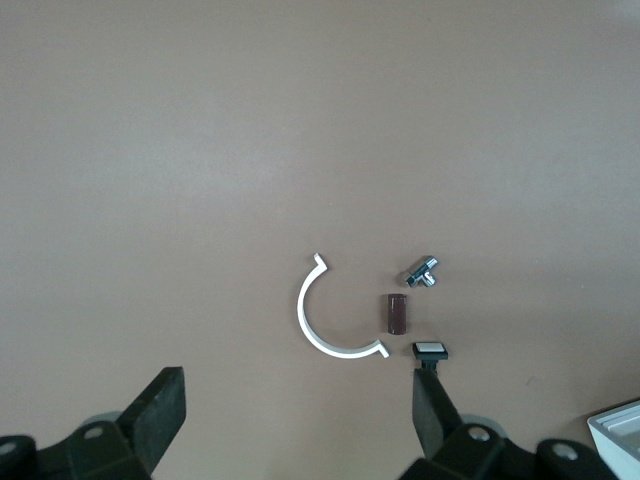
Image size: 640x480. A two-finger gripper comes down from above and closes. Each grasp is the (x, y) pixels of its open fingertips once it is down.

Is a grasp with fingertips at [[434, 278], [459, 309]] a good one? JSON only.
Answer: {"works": false, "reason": "finger_hits_object"}

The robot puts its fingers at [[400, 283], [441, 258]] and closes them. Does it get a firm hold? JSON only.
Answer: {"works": true}

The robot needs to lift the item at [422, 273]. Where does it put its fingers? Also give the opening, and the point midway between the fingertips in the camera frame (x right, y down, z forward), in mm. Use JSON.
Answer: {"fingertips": [[412, 261], [434, 287]], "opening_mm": 56, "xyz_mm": [162, 48, 624]}

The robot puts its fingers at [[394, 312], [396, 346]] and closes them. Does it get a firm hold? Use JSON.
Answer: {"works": false, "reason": "finger_hits_object"}

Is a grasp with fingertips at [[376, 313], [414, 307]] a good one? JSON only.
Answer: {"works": true}

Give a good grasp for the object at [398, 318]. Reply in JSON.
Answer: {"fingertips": [[381, 312], [409, 312]]}

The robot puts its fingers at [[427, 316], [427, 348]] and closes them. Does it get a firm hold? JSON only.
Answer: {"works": false, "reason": "finger_hits_object"}

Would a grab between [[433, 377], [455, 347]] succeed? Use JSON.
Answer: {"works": false, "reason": "slips"}

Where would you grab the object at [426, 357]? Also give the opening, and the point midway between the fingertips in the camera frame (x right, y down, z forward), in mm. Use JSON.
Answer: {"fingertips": [[427, 337], [427, 368]], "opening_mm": 53, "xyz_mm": [171, 178, 632]}

